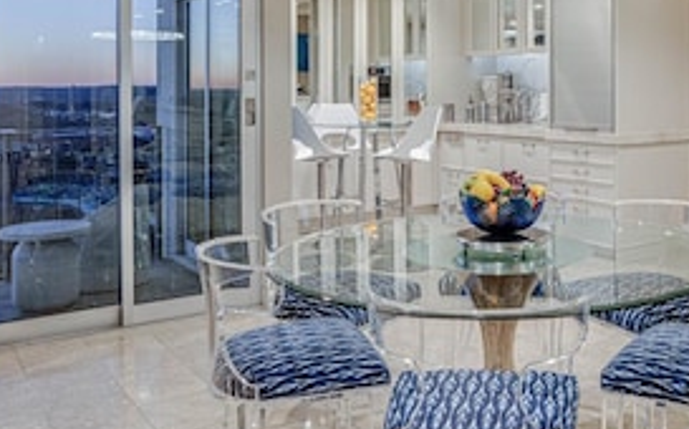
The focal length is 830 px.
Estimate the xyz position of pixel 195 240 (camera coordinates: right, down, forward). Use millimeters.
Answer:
(-843, 137, 5190)

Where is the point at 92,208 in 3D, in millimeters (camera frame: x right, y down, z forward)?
(-1337, -58, 4878)

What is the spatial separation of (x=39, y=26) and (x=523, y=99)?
4.74 m

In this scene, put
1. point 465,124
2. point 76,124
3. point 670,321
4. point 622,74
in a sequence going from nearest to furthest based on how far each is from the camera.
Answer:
point 670,321 → point 76,124 → point 622,74 → point 465,124

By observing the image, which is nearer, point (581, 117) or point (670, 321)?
point (670, 321)

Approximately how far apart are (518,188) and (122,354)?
241 cm

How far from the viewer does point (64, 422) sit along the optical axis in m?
3.63

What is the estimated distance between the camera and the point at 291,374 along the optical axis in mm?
2559

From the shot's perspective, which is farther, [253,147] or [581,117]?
[581,117]

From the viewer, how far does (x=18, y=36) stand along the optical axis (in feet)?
14.9

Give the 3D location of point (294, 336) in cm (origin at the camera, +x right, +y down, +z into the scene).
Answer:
(-14, 39, 280)

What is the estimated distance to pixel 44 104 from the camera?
4663mm

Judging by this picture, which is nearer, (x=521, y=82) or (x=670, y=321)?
(x=670, y=321)

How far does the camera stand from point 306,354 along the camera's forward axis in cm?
265

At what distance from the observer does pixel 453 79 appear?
833cm

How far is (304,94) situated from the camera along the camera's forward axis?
8044mm

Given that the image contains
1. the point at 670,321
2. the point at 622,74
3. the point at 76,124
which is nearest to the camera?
the point at 670,321

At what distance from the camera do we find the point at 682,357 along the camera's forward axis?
2.39m

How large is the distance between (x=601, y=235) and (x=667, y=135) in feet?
11.6

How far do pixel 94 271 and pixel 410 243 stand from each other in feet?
7.61

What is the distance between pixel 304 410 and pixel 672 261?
1.65 meters

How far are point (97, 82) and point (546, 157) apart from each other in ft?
12.4

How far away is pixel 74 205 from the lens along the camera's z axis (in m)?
4.84
